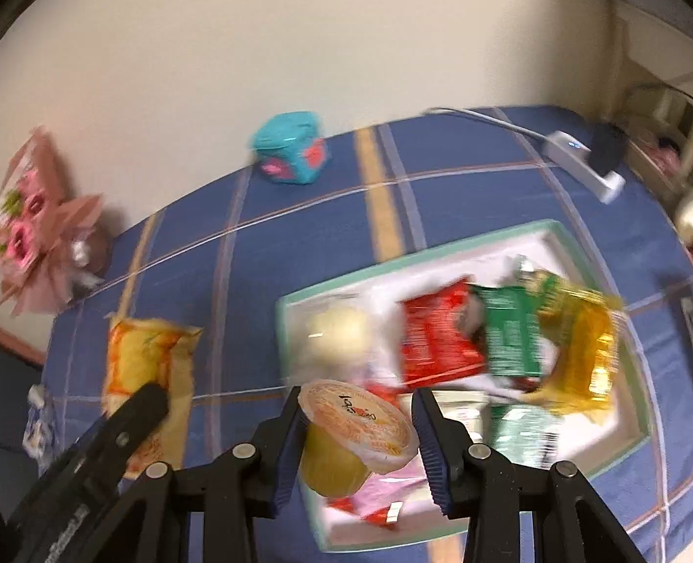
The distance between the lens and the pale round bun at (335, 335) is 24 cm.
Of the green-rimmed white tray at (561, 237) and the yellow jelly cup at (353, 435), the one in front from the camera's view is the yellow jelly cup.
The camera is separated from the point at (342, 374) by 23 cm.
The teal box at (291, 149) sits 36 cm from the camera.
